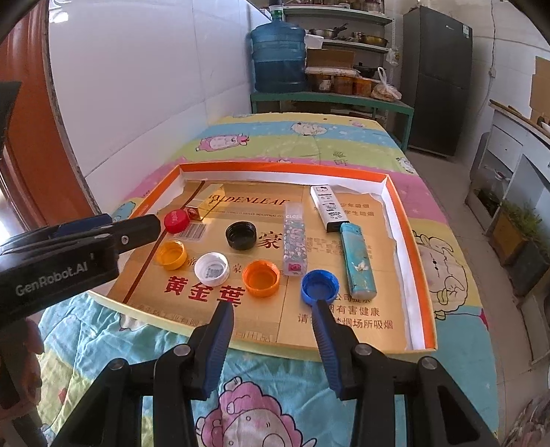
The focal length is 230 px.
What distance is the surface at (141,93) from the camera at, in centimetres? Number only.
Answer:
33.3
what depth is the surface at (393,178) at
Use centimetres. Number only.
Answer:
33.2
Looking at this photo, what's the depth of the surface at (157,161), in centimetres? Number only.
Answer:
41.8
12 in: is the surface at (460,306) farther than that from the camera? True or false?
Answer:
false
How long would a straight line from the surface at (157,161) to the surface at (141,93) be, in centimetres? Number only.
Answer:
15.1
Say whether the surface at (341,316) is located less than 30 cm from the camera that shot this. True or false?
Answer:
true
